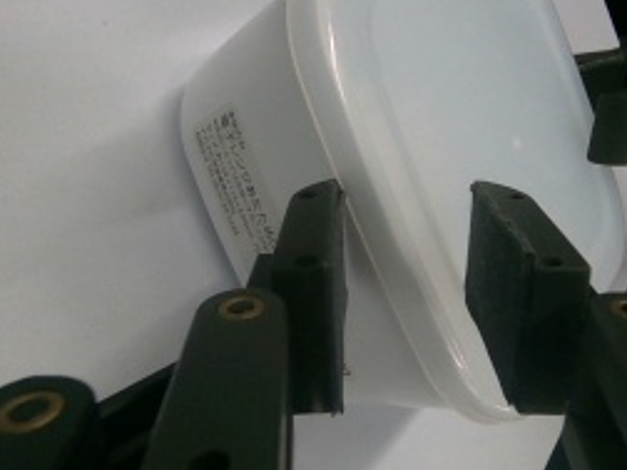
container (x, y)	[441, 103]
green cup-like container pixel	can't see any green cup-like container
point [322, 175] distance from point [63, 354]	6.7 centimetres
